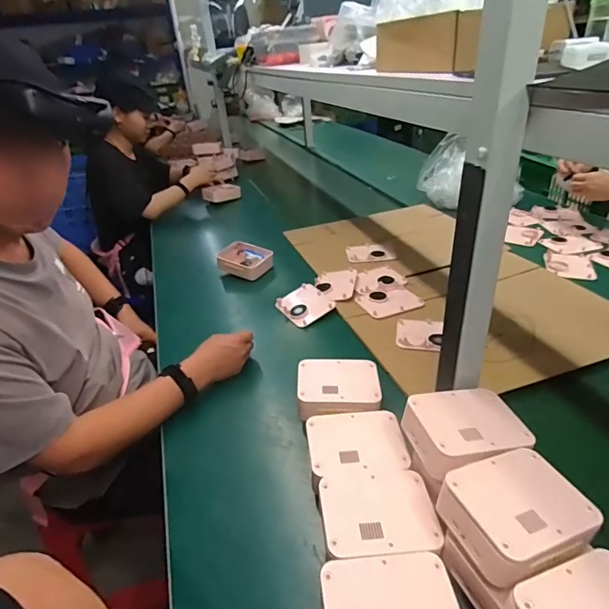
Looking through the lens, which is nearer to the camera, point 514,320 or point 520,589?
point 520,589

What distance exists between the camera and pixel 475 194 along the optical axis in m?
0.451

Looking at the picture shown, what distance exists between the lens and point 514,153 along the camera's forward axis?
426 millimetres

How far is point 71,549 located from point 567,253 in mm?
1344

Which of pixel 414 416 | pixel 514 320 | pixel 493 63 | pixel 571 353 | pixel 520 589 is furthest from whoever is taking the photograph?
pixel 514 320

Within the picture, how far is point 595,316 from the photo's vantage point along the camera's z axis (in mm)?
806

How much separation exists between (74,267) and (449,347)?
803mm

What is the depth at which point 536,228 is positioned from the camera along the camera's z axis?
1.209m

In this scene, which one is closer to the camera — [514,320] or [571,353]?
[571,353]

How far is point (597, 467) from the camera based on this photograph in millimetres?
616

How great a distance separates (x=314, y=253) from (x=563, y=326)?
1.975ft

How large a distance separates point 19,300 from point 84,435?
0.689 ft

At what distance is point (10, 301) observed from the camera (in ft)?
1.895

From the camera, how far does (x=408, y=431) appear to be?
0.531 meters

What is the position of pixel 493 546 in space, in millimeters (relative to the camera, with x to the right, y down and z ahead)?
(167, 214, 382)

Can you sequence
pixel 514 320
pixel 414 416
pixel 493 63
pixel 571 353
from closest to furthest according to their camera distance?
pixel 493 63 < pixel 414 416 < pixel 571 353 < pixel 514 320

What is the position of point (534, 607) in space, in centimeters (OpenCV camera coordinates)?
(17.8, 23.5, 33.5)

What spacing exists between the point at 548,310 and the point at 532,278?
0.347 ft

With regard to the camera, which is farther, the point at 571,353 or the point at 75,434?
the point at 571,353

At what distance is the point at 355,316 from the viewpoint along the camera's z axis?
896 mm

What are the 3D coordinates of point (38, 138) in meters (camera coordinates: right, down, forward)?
(-0.322, -0.202, 0.525)

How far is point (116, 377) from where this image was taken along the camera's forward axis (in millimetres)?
765

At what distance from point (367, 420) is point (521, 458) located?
198 millimetres
